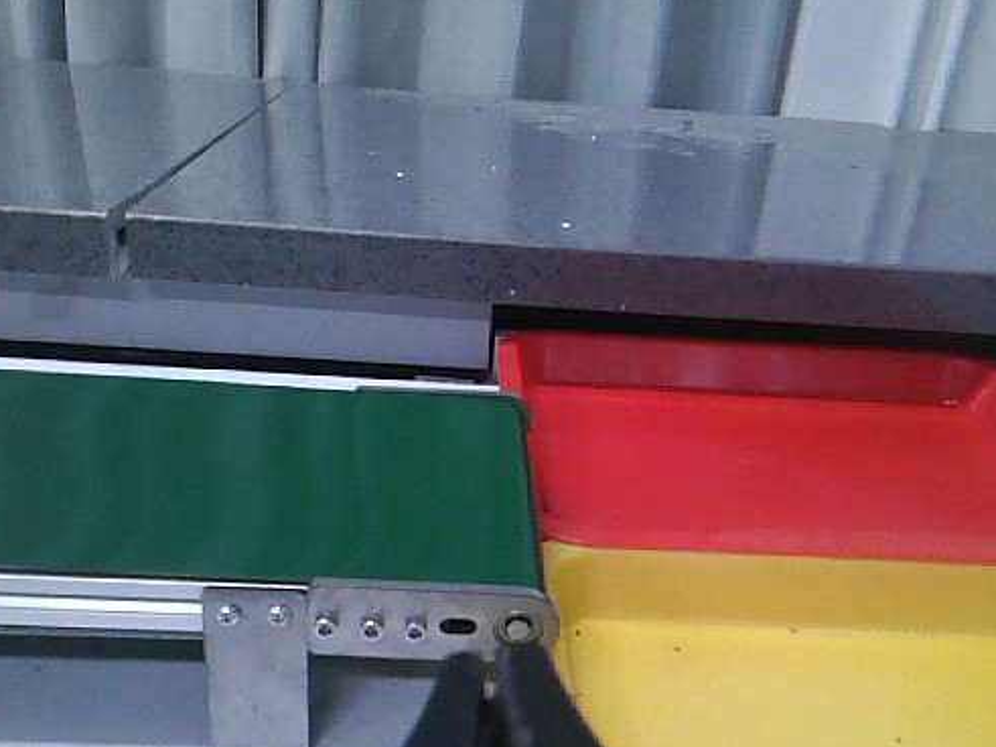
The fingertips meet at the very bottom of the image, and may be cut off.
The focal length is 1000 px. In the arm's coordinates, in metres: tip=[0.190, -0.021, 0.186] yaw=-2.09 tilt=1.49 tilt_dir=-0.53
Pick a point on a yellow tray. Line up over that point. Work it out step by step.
Yellow tray: pixel (897, 745)
Where the gripper would land: below the picture
Error right in the picture ≈ 0.148 m
Error up in the picture ≈ 0.195 m
Picture right, in the arm's axes = (cos(yaw), sin(yaw)) = (cos(-2.09), sin(-2.09)) = (-0.496, -0.868)
Picture up, in the arm's axes = (-sin(yaw), cos(yaw)) = (0.868, -0.496)
Move = error right × picture right + error up × picture up = 0.148 × (-0.496, -0.868) + 0.195 × (0.868, -0.496) = (0.096, -0.225) m
Target = tip + move = (0.190, -0.021) + (0.096, -0.225) = (0.286, -0.246) m
Distance to move = √(0.096² + (-0.225)²) = 0.245 m
Lined up to begin with (within 0.02 m)? 0.245 ≥ 0.02, so no
